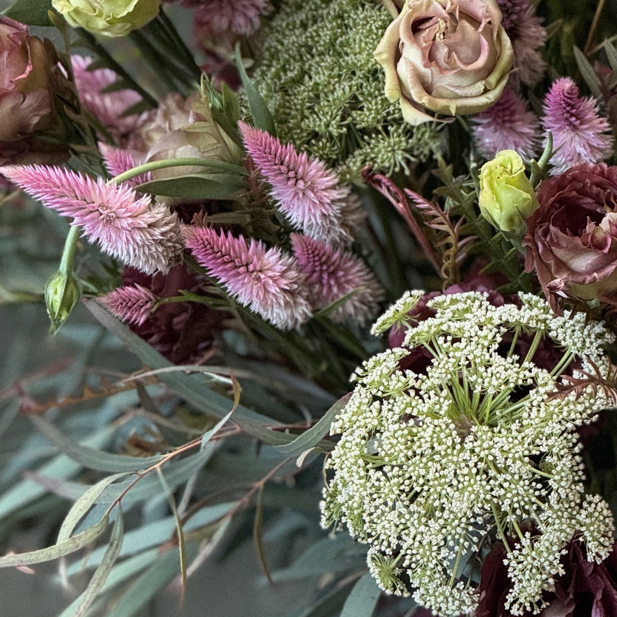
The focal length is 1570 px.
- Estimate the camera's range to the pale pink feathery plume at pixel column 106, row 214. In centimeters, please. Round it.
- 56 cm
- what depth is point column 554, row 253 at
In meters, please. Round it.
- 0.55 m
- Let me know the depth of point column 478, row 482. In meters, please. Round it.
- 0.54 m
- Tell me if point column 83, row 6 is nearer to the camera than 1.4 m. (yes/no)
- yes
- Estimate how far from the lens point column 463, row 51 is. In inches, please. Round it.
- 22 in
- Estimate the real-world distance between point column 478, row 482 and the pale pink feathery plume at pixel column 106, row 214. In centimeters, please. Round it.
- 16 cm
